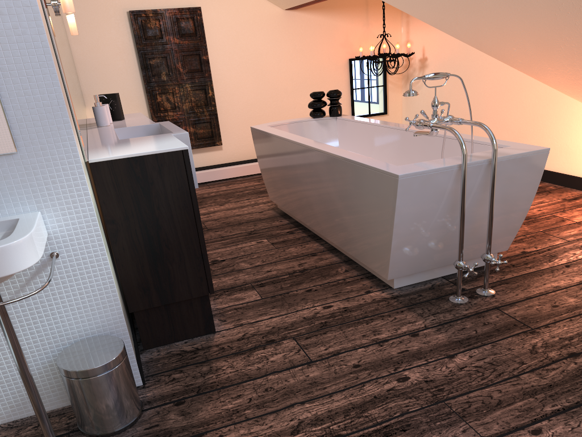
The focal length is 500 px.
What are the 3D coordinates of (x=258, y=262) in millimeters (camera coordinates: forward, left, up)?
(3019, 196, -143)

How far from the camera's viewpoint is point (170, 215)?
6.58 feet

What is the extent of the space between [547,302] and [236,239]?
1.94 m

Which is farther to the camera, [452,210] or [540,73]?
[540,73]

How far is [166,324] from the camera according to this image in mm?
2192

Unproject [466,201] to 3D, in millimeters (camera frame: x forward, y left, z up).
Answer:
(2271, -793, 169)

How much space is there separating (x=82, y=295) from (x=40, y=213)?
0.33m

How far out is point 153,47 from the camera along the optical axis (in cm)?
468

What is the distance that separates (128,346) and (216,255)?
135 cm

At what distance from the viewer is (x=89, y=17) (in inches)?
176

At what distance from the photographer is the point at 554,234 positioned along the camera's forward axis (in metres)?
3.05

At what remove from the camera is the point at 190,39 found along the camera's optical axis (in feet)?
15.7

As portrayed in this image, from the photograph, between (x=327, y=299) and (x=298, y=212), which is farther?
(x=298, y=212)

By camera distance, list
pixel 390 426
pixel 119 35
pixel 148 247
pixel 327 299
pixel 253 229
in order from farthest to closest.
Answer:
pixel 119 35
pixel 253 229
pixel 327 299
pixel 148 247
pixel 390 426

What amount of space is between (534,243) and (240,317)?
1786mm

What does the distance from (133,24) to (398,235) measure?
3565 mm

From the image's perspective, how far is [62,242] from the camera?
5.43 ft

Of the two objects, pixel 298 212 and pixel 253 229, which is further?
pixel 253 229

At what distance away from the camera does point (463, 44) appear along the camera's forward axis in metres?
4.72

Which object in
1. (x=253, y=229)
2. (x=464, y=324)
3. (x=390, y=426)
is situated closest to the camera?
(x=390, y=426)

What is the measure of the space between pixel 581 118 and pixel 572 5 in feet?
5.07

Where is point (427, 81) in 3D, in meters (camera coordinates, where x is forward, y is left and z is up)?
(5.34, -1.44, 1.67)

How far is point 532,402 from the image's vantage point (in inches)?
66.9
